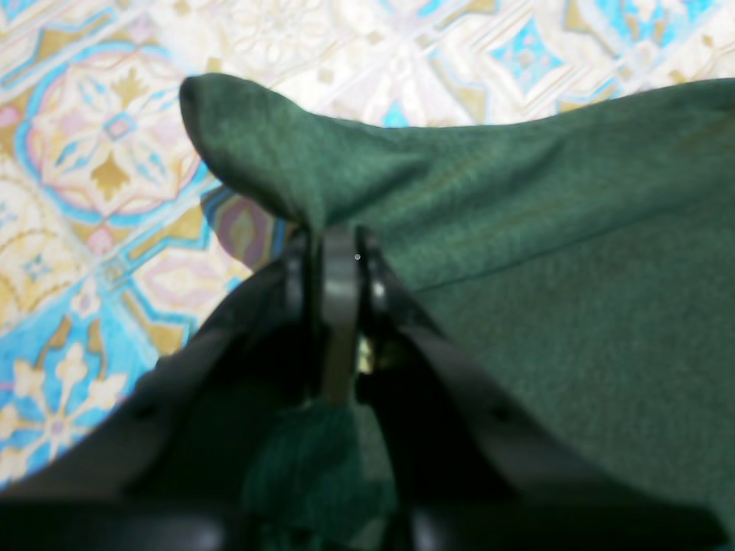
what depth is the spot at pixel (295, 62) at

Approximately 20 centimeters.

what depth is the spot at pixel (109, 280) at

Approximately 17 centimeters.

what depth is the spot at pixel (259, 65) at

Approximately 19 centimeters.

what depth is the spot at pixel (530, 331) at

Approximately 18 centimeters.

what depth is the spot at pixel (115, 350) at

Approximately 17 centimeters.

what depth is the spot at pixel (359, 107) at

Approximately 20 centimeters.

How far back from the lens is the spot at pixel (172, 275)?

Approximately 17 centimeters.

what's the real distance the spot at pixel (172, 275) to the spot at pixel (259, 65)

Approximately 11 centimeters.

